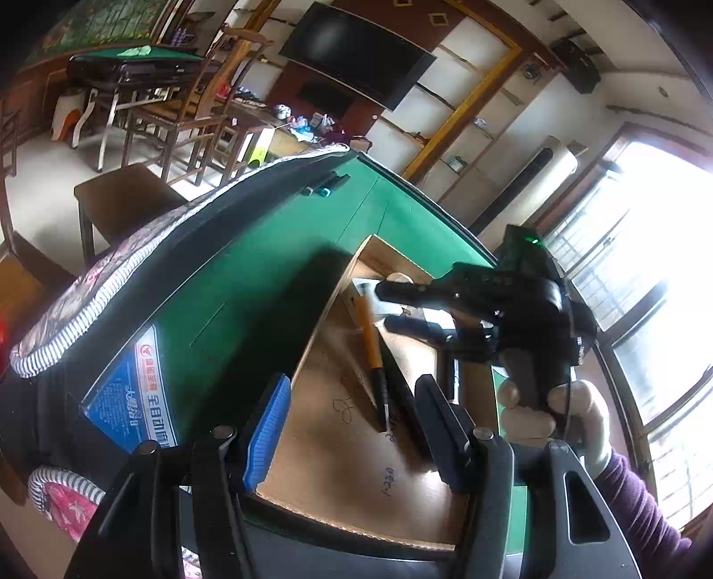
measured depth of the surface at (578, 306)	144 mm
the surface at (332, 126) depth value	2095 mm
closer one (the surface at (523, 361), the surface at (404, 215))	The surface at (523, 361)
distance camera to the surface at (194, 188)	1293 mm
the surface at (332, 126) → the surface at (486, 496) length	2664 mm
